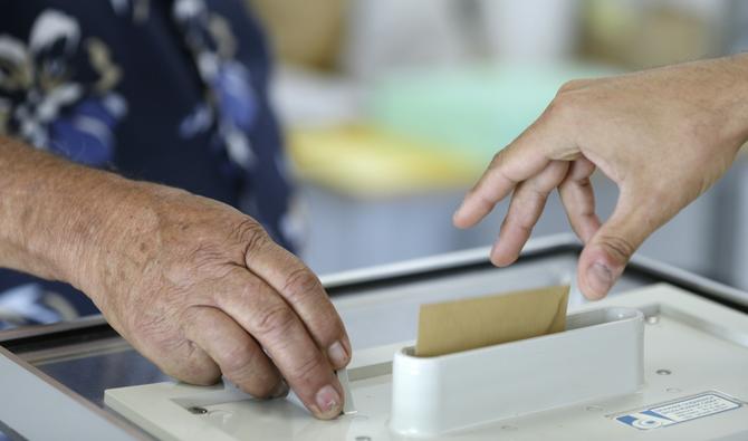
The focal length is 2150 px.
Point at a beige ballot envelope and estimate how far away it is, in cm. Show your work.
Pixel: (490, 319)
Opposite edges: (418, 335), (565, 305)
Size in the image = sqrt((565 - 418)^2 + (335 - 305)^2) = 150 px
Physical size ≈ 8.8 cm
Depth = focal length * physical size / size in the image = 2150 * 8.8 / 150 = 126.1 cm
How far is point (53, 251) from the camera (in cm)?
143.0
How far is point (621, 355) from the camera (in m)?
1.31
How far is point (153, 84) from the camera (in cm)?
187.9
